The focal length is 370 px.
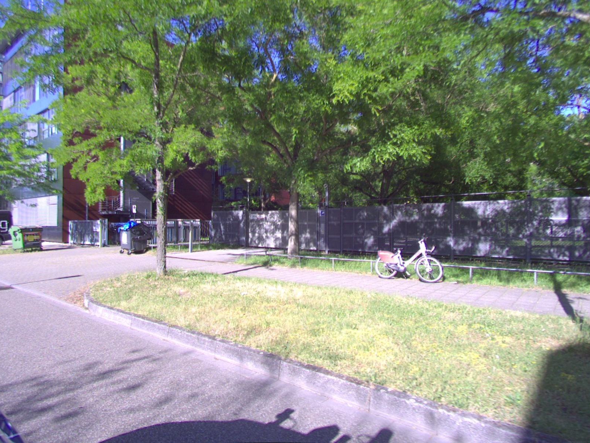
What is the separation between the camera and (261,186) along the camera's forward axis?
24233 millimetres

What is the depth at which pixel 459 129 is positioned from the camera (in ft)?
28.8

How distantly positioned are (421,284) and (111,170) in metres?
14.7

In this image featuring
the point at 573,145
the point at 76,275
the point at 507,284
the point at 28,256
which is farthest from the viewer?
the point at 28,256

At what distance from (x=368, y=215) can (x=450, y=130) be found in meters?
8.42

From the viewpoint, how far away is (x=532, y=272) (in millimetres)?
9411

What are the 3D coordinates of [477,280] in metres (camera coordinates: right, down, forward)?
(4.30, 1.35, 8.95)

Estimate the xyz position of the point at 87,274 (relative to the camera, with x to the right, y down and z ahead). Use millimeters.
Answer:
(-6481, 1615, 11142)

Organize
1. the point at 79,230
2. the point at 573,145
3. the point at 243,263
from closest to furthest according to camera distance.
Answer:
the point at 573,145
the point at 243,263
the point at 79,230

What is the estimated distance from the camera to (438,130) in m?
8.76

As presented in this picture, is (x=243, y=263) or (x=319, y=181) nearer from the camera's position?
(x=319, y=181)

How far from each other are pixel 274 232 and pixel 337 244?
422 centimetres

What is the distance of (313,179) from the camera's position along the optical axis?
10.8 metres

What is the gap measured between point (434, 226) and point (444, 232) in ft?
1.49

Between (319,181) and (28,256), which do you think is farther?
(28,256)

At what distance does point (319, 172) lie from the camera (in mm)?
10740

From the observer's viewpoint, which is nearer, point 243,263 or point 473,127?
point 473,127

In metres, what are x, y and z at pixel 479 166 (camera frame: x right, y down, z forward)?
(6.69, -1.96, 13.80)

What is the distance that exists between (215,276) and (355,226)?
9249 mm

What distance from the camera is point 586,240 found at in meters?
12.5

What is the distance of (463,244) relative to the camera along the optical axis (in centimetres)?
1462

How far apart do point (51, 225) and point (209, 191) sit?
13659 millimetres

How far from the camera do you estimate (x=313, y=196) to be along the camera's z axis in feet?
134
